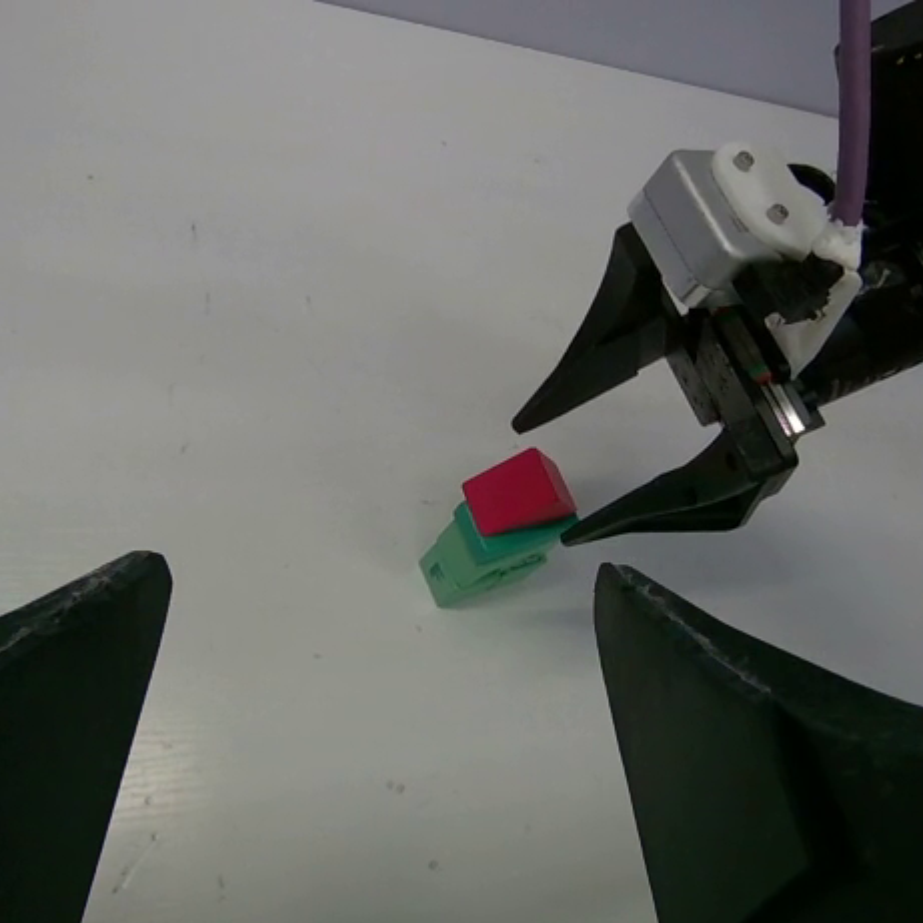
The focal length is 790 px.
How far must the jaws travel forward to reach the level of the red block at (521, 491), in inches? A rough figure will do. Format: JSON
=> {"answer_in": 6}
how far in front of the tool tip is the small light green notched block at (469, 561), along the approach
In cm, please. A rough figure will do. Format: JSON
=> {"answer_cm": 14}
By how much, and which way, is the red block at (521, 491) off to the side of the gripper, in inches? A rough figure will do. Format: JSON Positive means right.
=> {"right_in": 2}
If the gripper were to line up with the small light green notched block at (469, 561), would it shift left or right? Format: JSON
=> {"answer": "right"}
